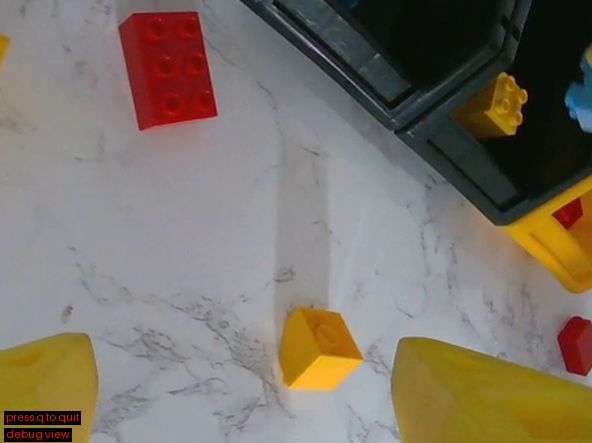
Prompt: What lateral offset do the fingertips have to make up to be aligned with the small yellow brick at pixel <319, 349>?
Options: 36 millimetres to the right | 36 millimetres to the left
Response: 36 millimetres to the right

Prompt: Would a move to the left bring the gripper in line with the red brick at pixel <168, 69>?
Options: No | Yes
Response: Yes

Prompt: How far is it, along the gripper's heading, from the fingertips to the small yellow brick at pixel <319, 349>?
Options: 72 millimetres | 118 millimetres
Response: 118 millimetres

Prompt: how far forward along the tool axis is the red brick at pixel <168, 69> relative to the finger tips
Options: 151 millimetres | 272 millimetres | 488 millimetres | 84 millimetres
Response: 151 millimetres

